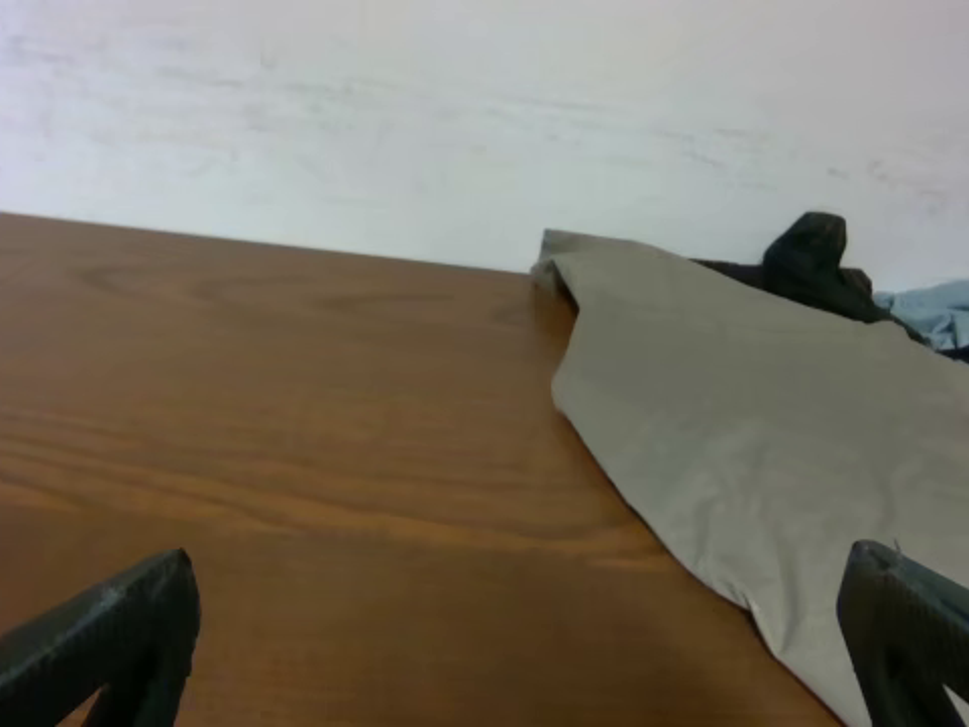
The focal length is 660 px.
How much approach distance remains between the fingertips and the khaki garment at (790,435) (centimetres)? Round it.
Answer:
25 cm
Where's the khaki garment at (790,435) relative to the claw, left or right?
Answer:
right
